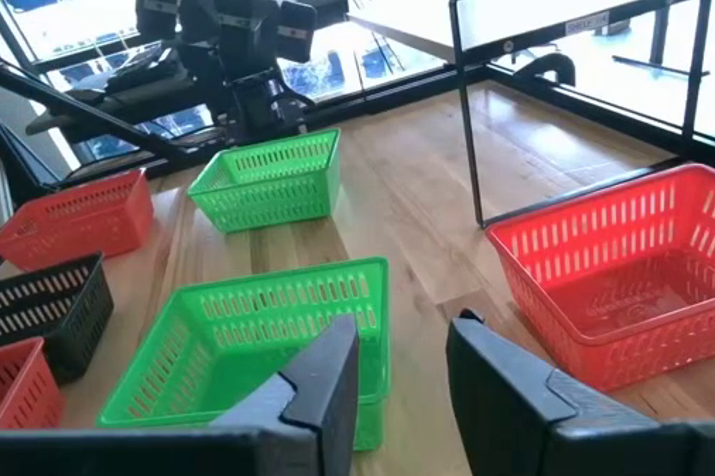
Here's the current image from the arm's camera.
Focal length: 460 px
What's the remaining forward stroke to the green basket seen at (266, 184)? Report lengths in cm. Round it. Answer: 35 cm ahead.
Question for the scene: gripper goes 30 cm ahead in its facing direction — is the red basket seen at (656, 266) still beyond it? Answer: no
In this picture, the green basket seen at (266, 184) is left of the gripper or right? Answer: My answer: left.
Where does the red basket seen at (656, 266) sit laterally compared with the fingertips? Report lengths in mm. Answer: 189 mm right or so.
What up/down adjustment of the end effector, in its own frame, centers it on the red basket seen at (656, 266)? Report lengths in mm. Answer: Shift 62 mm down.
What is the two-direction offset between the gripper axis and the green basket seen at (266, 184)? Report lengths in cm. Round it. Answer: You'd move 11 cm left and 4 cm down.
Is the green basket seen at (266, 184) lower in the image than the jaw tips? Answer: No.
